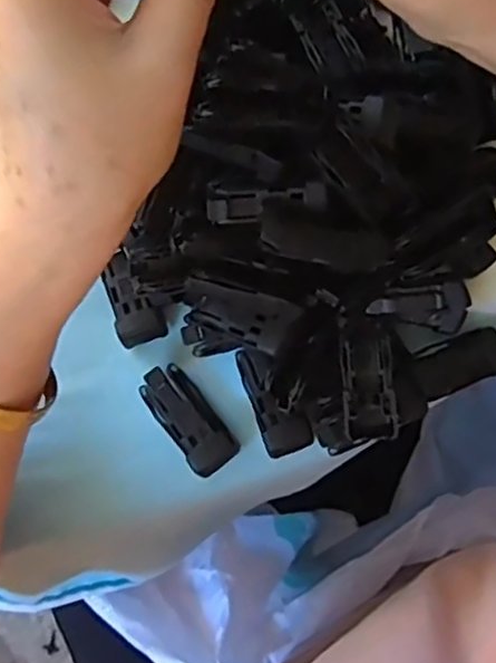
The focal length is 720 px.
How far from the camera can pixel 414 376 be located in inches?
11.92

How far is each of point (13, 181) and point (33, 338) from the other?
0.050 meters

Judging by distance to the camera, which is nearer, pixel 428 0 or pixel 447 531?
pixel 428 0

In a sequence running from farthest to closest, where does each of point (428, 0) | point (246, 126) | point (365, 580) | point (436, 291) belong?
point (365, 580) > point (436, 291) > point (246, 126) > point (428, 0)

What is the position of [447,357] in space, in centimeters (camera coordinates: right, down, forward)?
(8.4, 1.0, 30.4)

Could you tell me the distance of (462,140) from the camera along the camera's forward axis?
29.2 centimetres

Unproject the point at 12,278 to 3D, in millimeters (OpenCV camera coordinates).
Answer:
(-67, -16, 205)

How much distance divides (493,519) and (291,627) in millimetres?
130

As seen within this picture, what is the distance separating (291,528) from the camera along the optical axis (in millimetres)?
570

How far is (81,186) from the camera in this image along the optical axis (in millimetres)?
192

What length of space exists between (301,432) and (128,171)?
14.8 centimetres

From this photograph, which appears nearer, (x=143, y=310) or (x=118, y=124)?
(x=118, y=124)

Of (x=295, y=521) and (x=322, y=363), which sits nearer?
(x=322, y=363)

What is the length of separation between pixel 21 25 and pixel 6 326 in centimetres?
8.5

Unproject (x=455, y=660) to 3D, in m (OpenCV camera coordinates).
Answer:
(0.079, 0.123, 0.292)

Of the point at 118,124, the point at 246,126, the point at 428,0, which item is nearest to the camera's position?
the point at 118,124

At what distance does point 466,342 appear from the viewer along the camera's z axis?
0.999ft

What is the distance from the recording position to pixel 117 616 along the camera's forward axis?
443mm

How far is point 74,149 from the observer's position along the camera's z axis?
0.613 feet

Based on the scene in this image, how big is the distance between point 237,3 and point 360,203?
4.07 inches

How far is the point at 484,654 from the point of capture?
281 mm

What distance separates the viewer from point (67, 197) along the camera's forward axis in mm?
193

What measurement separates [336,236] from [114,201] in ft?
0.284
